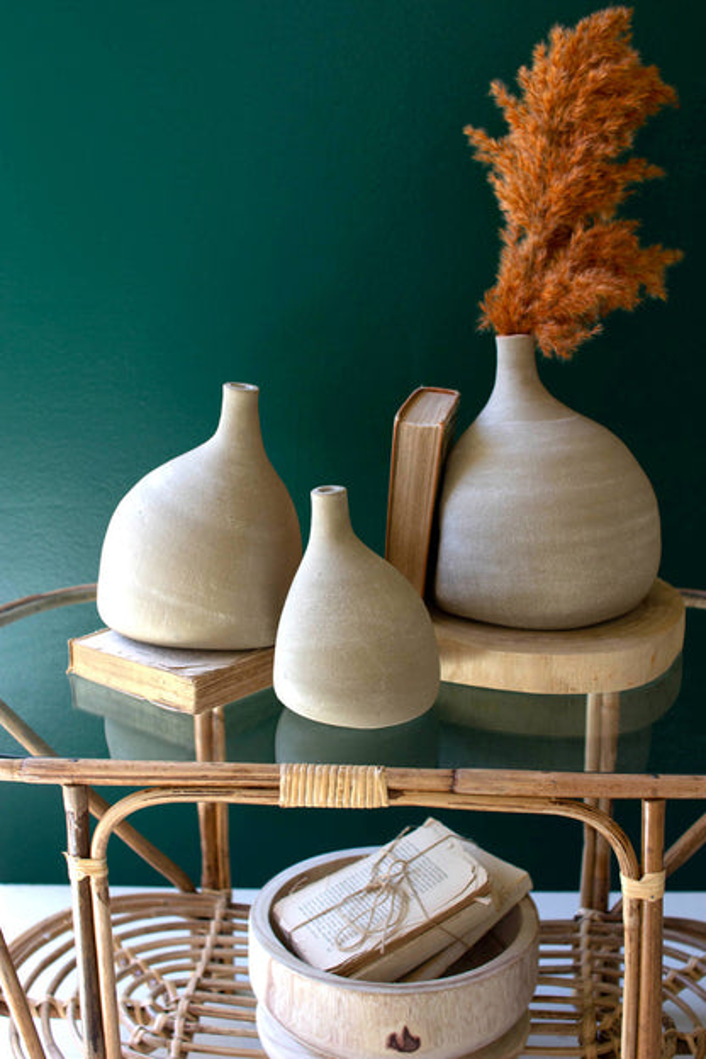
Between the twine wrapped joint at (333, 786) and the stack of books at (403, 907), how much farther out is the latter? 0.23 metres
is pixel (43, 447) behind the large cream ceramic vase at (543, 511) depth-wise Yes
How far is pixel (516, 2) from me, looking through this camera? 1.61 metres
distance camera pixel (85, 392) 1.75 metres
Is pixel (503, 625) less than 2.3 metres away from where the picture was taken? Yes
